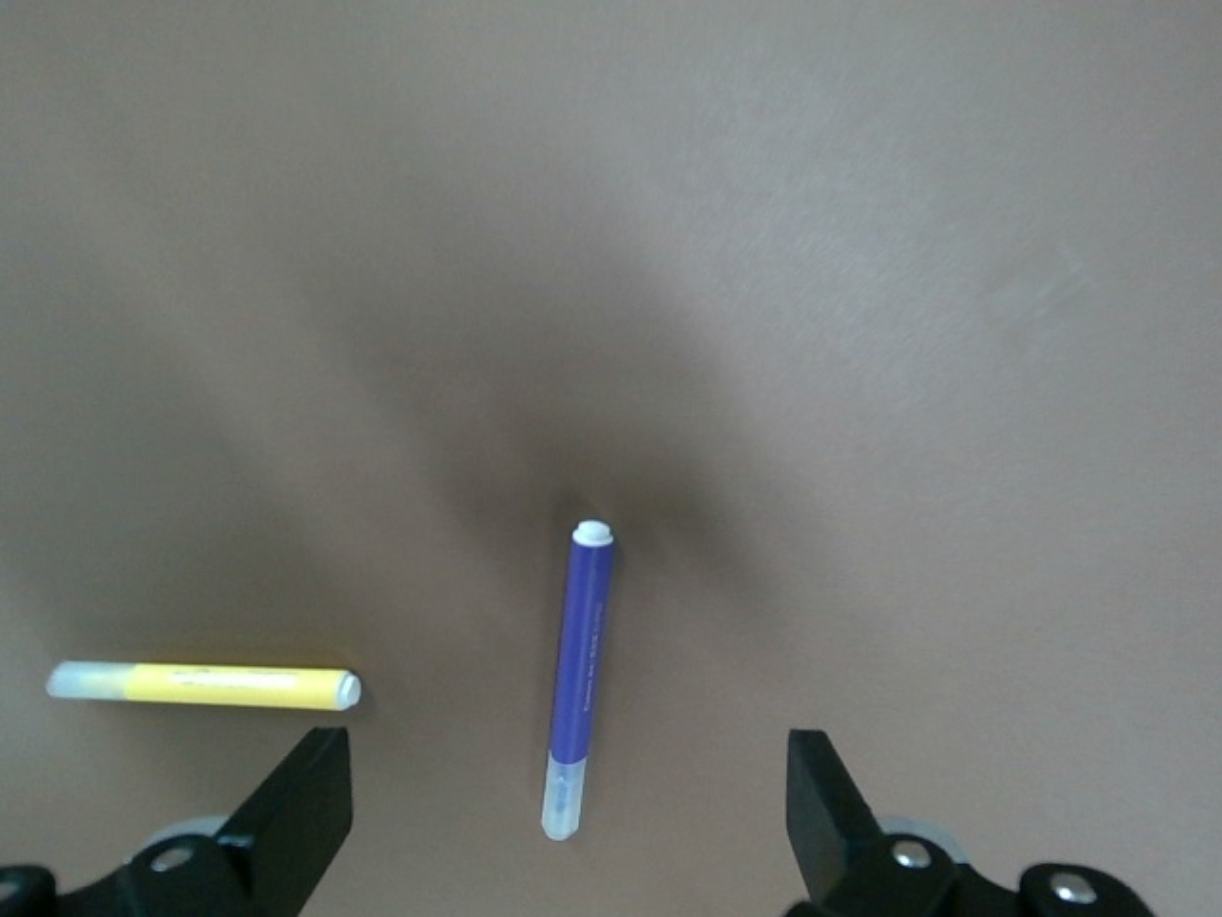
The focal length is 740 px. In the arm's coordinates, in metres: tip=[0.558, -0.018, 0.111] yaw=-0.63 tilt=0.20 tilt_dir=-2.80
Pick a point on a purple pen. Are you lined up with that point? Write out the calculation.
Purple pen: pixel (592, 549)
Going straight down, the gripper lands at: (625, 553)
Offset right in the picture ≈ -0.012 m
Offset up in the picture ≈ 0.004 m
Picture right, in the arm's axes = (cos(yaw), sin(yaw)) = (cos(-0.63), sin(-0.63)) = (0.808, -0.589)
Picture up, in the arm's axes = (-sin(yaw), cos(yaw)) = (0.589, 0.808)
Move = offset right × picture right + offset up × picture up = -0.012 × (0.808, -0.589) + 0.004 × (0.589, 0.808) = (-0.007, 0.010) m
Goal = tip + move = (0.558, -0.018) + (-0.007, 0.010) = (0.551, -0.008) m
Distance to move = √((-0.007)² + 0.010²) = 0.012 m
Lined up (within 0.02 m)? 0.012 < 0.02, so yes
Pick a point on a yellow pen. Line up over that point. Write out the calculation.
Yellow pen: pixel (163, 682)
Going straight down, the gripper lands at: (625, 553)
Offset right in the picture ≈ -0.193 m
Offset up in the picture ≈ -0.059 m
Picture right, in the arm's axes = (cos(yaw), sin(yaw)) = (cos(-0.63), sin(-0.63)) = (0.808, -0.589)
Picture up, in the arm's axes = (-sin(yaw), cos(yaw)) = (0.589, 0.808)
Move = offset right × picture right + offset up × picture up = -0.193 × (0.808, -0.589) + (-0.059) × (0.589, 0.808) = (-0.191, 0.066) m
Goal = tip + move = (0.558, -0.018) + (-0.191, 0.066) = (0.367, 0.048) m
Distance to move = √((-0.191)² + 0.066²) = 0.202 m
Lined up before the move (within 0.02 m)? 0.202 ≥ 0.02, so no
